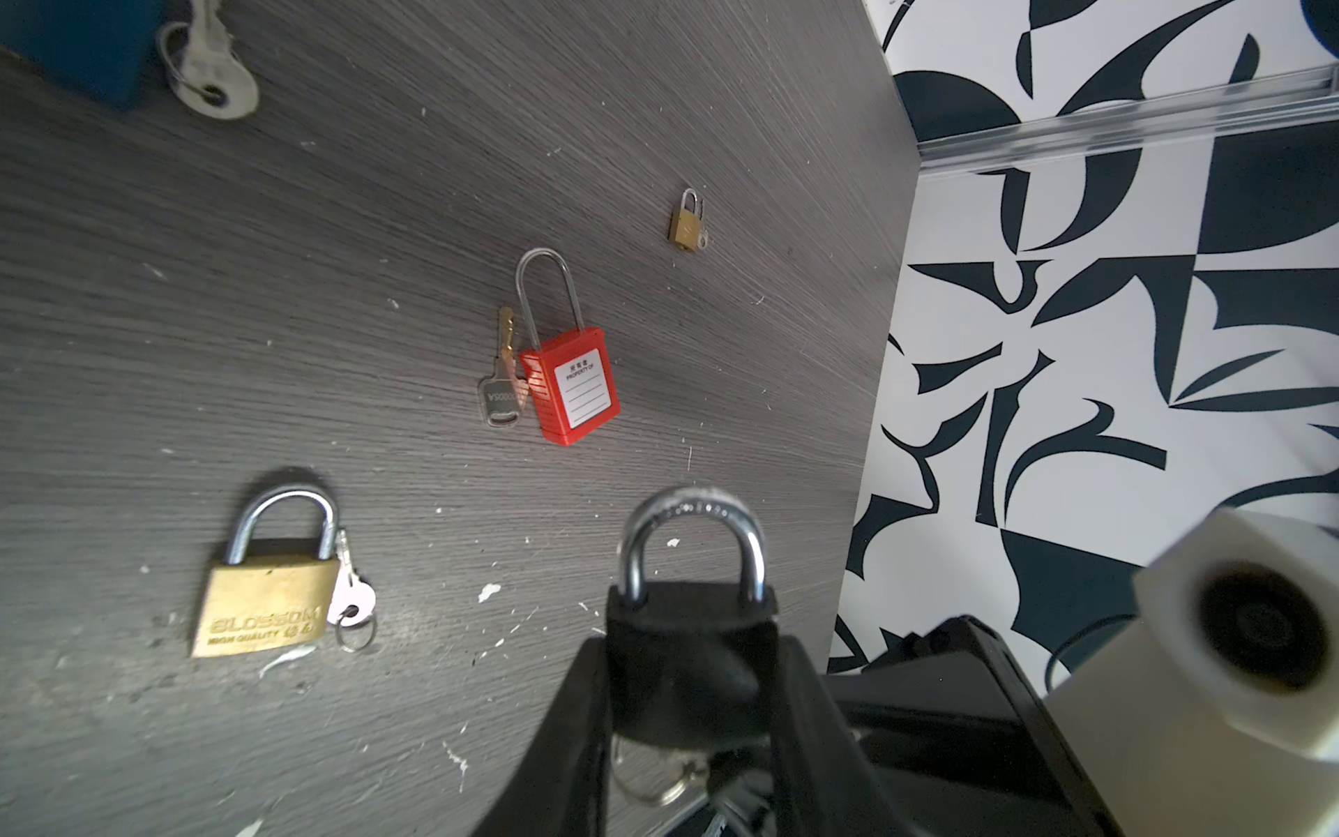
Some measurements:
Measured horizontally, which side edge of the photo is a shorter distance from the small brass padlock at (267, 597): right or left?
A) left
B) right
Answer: A)
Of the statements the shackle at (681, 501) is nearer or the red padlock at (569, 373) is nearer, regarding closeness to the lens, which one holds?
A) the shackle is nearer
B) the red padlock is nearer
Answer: A)
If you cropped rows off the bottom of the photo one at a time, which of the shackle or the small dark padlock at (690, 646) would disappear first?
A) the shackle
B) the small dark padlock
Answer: B)
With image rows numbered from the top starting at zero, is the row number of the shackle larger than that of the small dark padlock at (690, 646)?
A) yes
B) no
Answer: B)
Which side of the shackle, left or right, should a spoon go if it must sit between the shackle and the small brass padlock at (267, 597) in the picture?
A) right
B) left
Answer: B)
